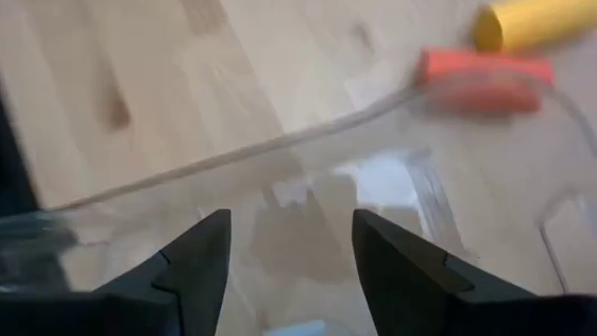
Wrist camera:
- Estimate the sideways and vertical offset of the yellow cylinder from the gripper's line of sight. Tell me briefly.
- Correction is 12.8cm right and 6.2cm up.
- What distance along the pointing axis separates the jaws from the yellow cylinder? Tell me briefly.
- 9.6cm more.
